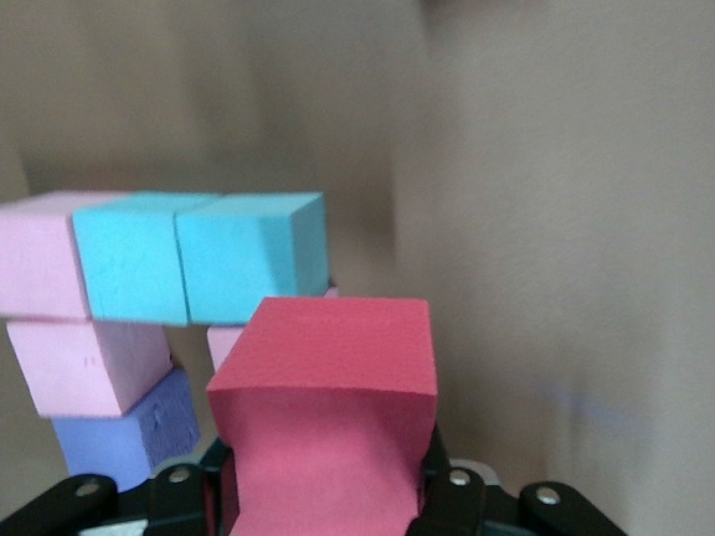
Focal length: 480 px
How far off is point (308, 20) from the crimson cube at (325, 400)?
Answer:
Measured point to point, the crimson cube at (325, 400) and point (308, 20) are 21.4 centimetres apart.
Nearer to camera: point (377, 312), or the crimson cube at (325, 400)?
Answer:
Of point (377, 312) and the crimson cube at (325, 400), the one in front from the camera's view is the crimson cube at (325, 400).
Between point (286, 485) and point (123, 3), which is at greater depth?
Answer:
Of point (286, 485) and point (123, 3), the one farther from the camera is point (123, 3).
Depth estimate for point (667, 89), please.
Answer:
The camera is separated from point (667, 89) by 23.3 centimetres.
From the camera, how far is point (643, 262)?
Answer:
From the lens, point (643, 262) is about 26.0 centimetres away.
